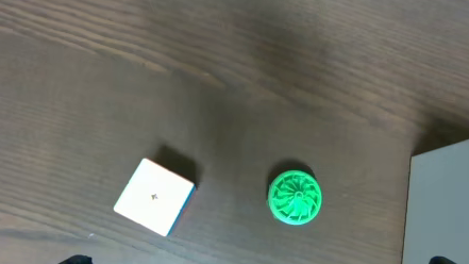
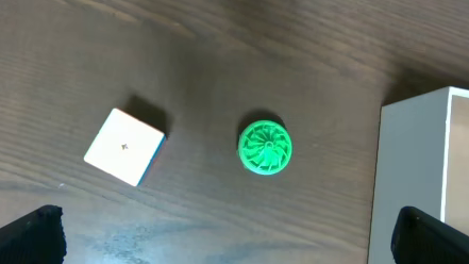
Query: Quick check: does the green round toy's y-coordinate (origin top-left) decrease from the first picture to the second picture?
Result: Yes.
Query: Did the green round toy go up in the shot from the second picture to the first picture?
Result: No.
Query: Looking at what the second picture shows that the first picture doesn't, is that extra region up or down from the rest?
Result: Down.
